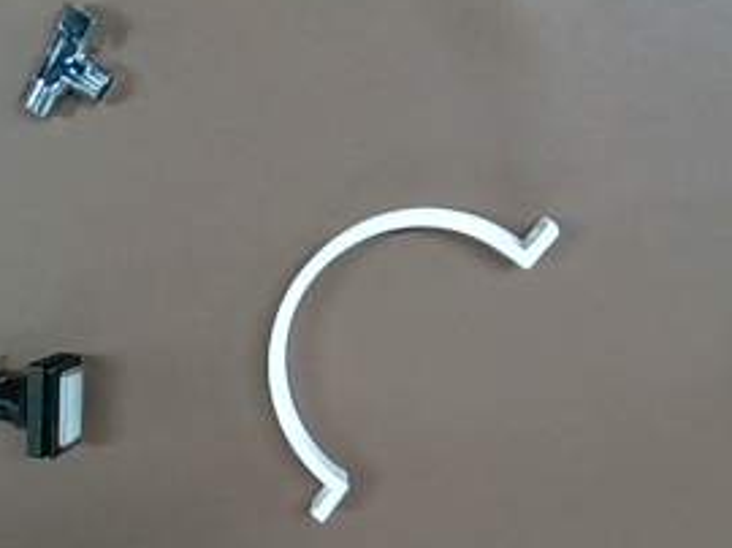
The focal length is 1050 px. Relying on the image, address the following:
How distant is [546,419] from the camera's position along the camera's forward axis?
0.57 m

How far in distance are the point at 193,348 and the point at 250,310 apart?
0.123 feet

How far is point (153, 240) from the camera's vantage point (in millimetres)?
560

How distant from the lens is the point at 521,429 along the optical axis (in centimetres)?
57.1

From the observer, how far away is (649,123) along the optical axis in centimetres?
55.1

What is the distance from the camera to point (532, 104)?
55.0 centimetres

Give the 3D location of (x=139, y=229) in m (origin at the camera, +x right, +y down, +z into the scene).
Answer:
(-0.121, -0.024, 0.559)

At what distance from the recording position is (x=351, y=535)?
57.9 centimetres

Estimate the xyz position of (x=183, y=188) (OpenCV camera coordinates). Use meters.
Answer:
(-0.098, -0.045, 0.556)

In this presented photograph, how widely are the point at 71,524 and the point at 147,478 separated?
5.1cm

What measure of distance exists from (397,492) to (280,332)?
0.11 metres

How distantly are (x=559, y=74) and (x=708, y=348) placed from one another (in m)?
0.17

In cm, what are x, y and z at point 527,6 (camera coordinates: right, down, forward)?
(8.2, -13.7, 54.4)

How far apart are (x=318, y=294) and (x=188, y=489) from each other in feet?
0.43

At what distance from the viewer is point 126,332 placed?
0.57m

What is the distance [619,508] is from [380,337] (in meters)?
0.16

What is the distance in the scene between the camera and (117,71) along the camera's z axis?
0.55 meters

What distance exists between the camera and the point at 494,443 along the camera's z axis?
57.2 centimetres
